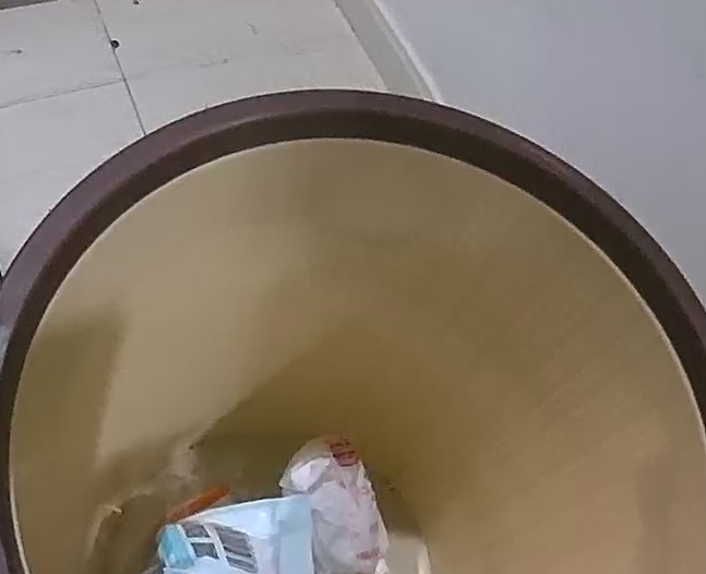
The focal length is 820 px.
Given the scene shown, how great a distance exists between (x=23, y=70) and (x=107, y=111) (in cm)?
12.9

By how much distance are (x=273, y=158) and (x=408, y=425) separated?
0.647 feet

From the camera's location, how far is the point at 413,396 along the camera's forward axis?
0.41m

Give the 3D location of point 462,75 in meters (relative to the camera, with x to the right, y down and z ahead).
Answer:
(0.127, -0.233, 0.876)

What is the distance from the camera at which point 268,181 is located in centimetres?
28.7

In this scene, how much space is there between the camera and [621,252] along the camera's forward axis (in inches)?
11.32

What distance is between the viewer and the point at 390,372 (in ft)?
1.34

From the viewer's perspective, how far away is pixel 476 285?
342 mm

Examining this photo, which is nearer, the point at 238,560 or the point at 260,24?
the point at 238,560

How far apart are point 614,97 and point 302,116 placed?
47.7cm

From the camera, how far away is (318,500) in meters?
0.41

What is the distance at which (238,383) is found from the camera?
1.307 ft

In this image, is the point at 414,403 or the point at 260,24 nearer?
the point at 414,403

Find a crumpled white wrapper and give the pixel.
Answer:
(338, 506)

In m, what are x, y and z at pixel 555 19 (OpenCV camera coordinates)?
(0.194, -0.248, 0.708)

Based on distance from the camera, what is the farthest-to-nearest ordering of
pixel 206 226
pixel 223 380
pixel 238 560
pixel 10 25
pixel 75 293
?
pixel 10 25, pixel 223 380, pixel 238 560, pixel 206 226, pixel 75 293

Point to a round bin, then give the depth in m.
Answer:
[366,114], 0.282 m

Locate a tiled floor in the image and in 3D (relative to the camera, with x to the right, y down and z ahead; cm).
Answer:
[147,37], at (-24.2, -32.5, 98.7)

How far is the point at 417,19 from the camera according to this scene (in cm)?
92.7

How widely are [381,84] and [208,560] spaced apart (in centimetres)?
78.7
